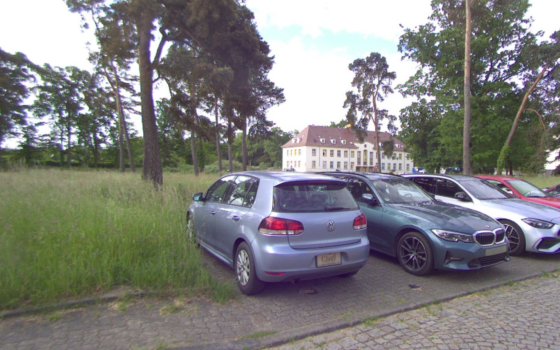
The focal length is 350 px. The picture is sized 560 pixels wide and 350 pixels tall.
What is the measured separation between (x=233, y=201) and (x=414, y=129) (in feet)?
257

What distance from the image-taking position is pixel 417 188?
6.89 m

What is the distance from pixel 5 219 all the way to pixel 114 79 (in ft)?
139

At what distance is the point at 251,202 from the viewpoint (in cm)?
431

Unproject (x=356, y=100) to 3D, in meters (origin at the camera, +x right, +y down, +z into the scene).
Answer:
(13.70, -12.71, 61.10)

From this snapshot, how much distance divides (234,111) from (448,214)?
7.61 metres

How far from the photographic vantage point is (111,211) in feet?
16.7

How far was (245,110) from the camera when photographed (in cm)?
1053

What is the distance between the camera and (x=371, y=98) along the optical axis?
59941mm

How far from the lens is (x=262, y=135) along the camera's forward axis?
51183mm

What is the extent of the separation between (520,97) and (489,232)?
48.3 metres

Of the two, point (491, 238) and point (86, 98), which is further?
point (86, 98)

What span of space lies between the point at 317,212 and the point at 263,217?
2.12 ft

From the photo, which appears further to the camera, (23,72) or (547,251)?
(23,72)

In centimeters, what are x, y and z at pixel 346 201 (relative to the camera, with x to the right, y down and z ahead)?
(91, 35, 469)

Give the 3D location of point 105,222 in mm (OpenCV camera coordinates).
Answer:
(-2294, 603, 4770)

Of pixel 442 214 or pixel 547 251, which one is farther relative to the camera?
pixel 547 251

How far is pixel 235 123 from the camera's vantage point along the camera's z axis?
9613mm

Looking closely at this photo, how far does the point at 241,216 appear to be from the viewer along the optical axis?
14.3 ft

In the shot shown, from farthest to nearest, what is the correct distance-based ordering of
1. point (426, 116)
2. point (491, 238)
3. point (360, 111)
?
point (426, 116) → point (360, 111) → point (491, 238)

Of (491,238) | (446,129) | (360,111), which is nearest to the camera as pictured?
(491,238)

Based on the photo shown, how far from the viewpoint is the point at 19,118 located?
262 feet

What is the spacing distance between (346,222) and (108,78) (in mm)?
50293
